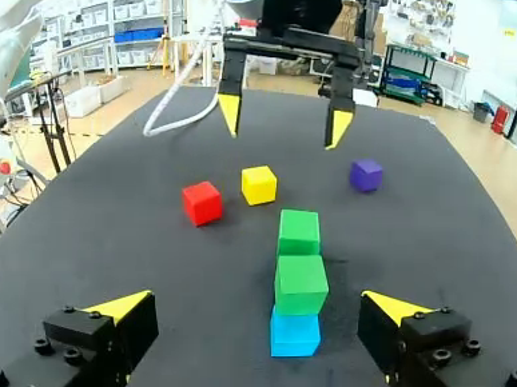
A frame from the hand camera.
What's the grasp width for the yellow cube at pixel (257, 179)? 37 mm
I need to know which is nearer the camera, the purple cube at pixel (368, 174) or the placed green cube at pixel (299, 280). the placed green cube
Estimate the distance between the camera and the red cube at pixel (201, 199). 271 mm
